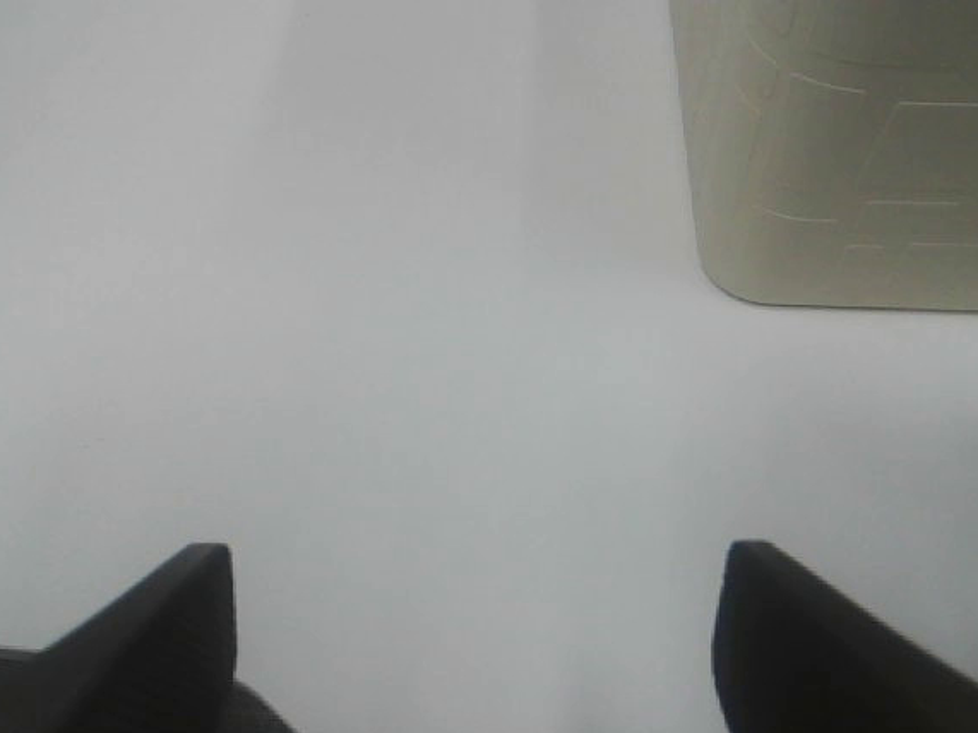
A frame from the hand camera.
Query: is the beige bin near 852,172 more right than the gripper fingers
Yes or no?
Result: yes
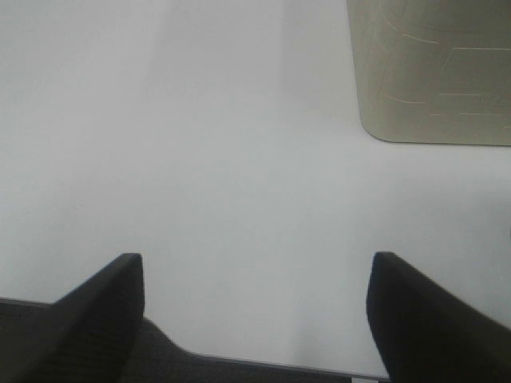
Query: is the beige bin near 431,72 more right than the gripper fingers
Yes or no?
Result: yes
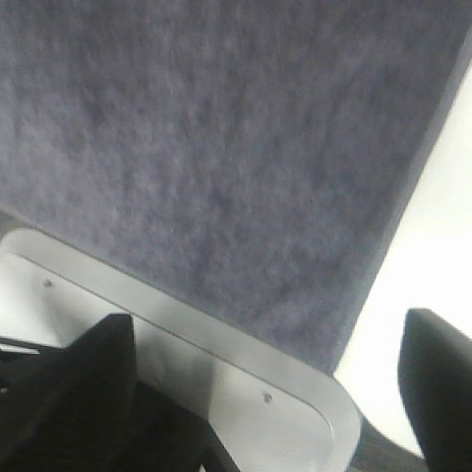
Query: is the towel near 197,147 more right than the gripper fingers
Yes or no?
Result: no
